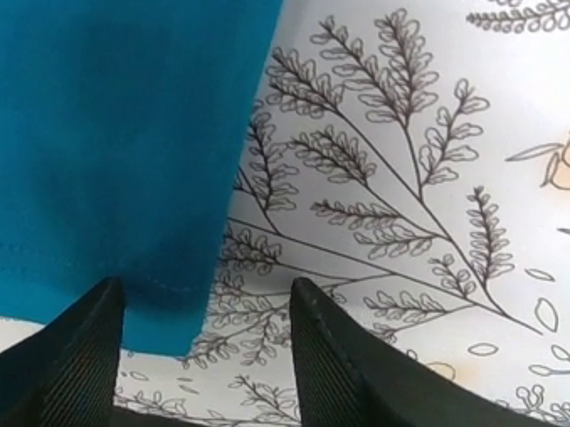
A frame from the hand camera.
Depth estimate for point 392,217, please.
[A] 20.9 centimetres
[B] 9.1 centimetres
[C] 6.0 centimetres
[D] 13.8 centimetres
D
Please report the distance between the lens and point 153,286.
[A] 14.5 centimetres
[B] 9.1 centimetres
A
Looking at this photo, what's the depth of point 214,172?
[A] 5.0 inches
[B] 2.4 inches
A
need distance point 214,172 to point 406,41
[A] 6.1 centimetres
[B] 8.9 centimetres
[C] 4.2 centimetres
C
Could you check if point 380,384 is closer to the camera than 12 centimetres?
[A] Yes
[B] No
A
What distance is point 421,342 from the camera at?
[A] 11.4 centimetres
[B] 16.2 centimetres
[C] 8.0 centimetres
B
